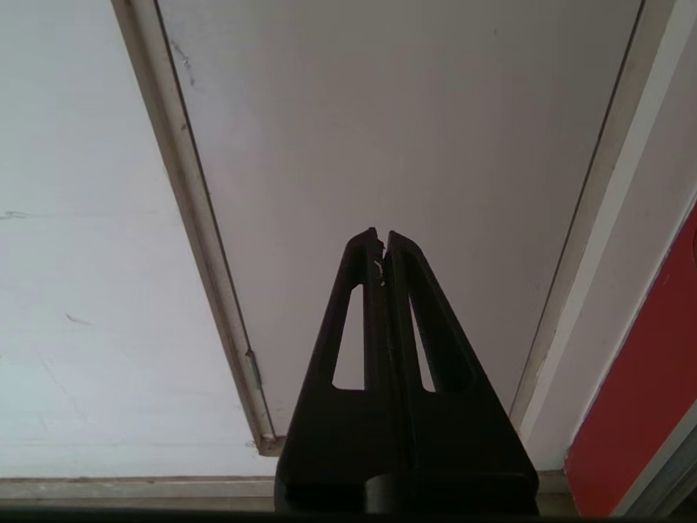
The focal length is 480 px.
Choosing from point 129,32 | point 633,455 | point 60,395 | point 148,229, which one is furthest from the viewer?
point 60,395

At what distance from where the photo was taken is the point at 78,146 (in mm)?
569

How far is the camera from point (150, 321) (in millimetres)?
769

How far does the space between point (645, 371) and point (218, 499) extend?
0.970 m

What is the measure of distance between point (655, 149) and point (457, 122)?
232 millimetres

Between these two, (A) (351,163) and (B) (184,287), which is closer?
(A) (351,163)

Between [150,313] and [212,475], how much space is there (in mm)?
567

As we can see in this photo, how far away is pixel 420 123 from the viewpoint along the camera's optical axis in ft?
1.914

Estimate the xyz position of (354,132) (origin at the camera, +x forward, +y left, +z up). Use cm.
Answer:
(59.0, -0.8, 15.9)

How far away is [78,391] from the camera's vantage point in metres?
0.902

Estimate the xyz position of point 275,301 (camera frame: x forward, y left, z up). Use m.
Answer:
(0.783, 0.119, -0.065)

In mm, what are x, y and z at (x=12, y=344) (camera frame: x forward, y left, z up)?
(815, 584, -145)

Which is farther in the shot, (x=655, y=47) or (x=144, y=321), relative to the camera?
(x=144, y=321)

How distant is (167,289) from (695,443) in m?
0.774

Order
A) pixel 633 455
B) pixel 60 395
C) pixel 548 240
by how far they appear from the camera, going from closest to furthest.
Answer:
1. pixel 548 240
2. pixel 633 455
3. pixel 60 395

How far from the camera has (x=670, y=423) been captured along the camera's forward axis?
2.181 ft

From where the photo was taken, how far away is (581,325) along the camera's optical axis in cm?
76.5

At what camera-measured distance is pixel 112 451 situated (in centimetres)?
105.7

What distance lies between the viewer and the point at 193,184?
2.087 ft

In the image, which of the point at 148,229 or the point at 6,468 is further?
the point at 6,468

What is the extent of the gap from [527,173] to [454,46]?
196mm

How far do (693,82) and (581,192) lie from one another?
0.174m

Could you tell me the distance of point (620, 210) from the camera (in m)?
0.624
